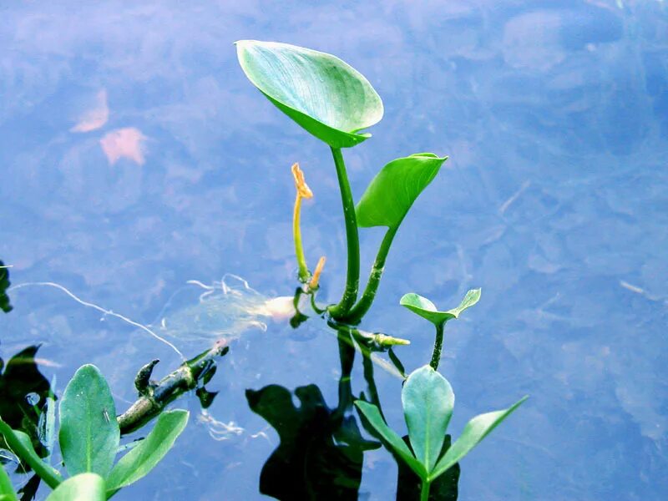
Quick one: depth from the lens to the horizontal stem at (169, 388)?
It's 62.7 cm away.
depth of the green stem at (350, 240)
That's 62.6 cm.
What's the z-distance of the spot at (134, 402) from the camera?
It's 62.5 cm away.
